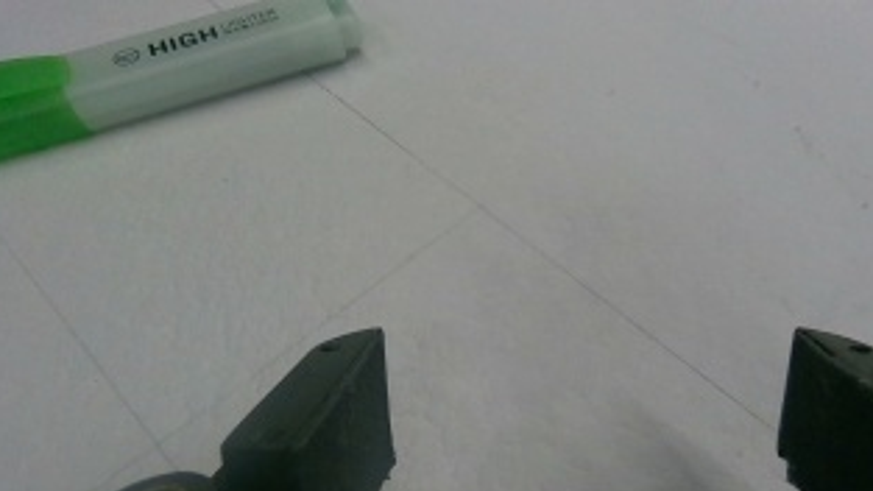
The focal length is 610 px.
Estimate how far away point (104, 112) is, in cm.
16.7
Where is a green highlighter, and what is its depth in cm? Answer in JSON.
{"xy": [26, 104], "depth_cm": 15.9}
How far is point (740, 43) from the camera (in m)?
0.203
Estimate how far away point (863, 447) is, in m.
0.078
